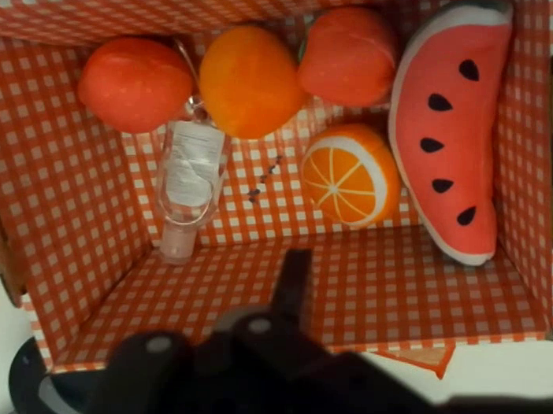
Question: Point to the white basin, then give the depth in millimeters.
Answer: I can't find the white basin in this picture.

Question: Give the pixel coordinates of the watermelon slice.
Answer: (x=447, y=142)

